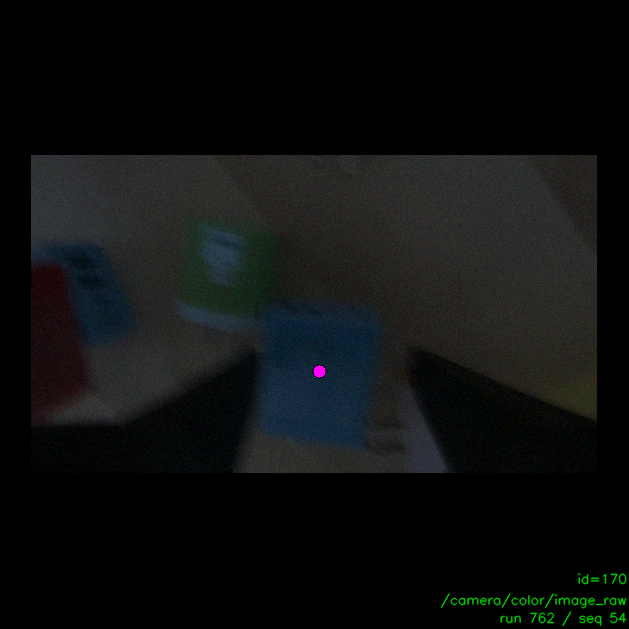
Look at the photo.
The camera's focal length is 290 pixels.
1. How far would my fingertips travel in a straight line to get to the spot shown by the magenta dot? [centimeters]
About 1.0 cm from the spot shown by the magenta dot.
